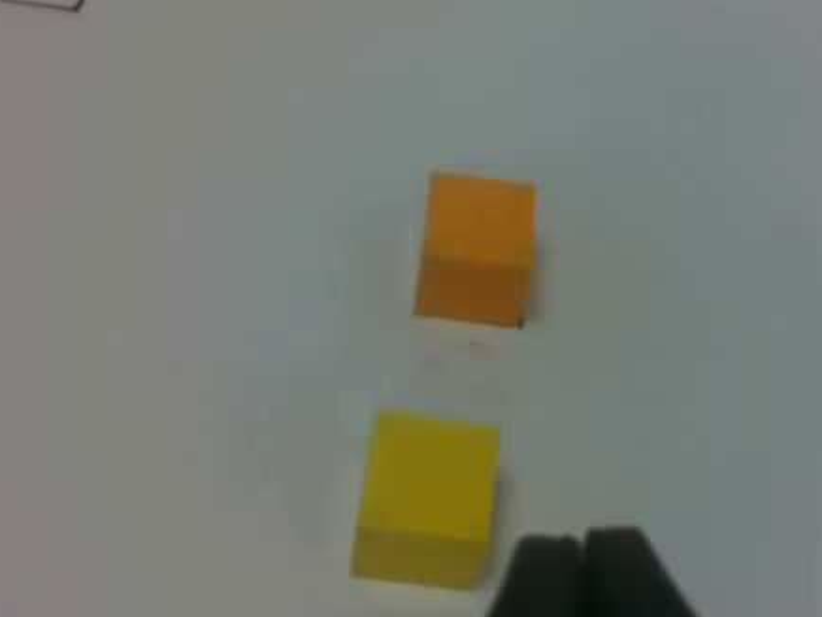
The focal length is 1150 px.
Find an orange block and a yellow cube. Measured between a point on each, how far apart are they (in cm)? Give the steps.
Orange block: pixel (477, 251), depth ≈ 41.7 cm
Yellow cube: pixel (430, 470), depth ≈ 36.3 cm
Gap in the image plane ≈ 7.3 cm
Depth gap = 41.7 - 36.3 = 5.4 cm
Total distance = √(gap in the image plane² + depth gap²) = √(7.3² + 5.4²) = 9.1 cm
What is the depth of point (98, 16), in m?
0.510
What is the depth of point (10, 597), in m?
0.349
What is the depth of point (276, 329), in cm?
42.8
